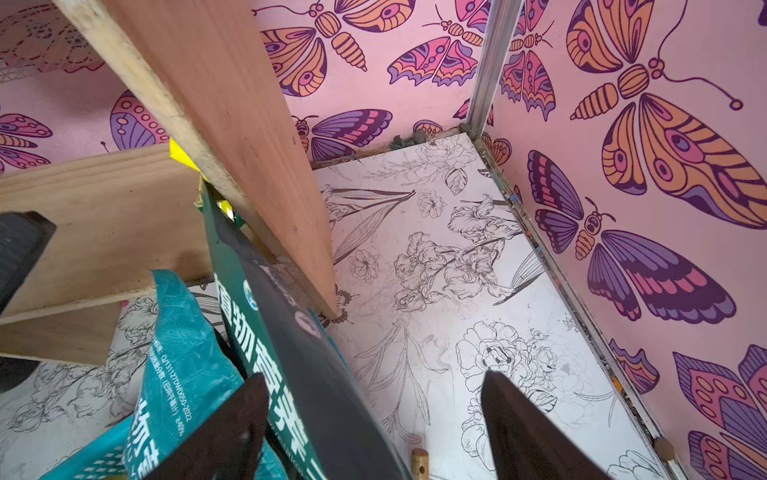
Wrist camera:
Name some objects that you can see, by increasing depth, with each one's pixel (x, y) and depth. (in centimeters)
teal plastic bag: [187, 376], 20.7 cm
wooden shelf: [119, 217], 29.6 cm

